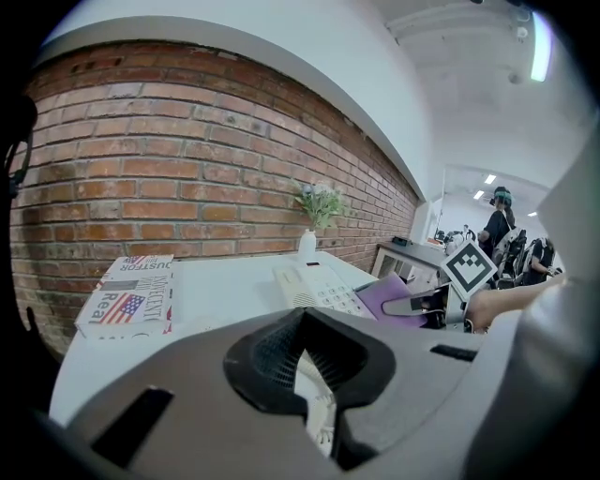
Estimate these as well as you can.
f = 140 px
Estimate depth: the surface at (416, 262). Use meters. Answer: 0.921 meters
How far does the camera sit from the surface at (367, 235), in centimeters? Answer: 102.6 centimeters
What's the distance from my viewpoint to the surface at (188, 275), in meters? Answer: 0.313 meters
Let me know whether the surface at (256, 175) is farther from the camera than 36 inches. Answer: No
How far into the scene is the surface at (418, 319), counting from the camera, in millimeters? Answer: 181 millimeters
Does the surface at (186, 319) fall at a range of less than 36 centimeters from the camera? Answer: Yes
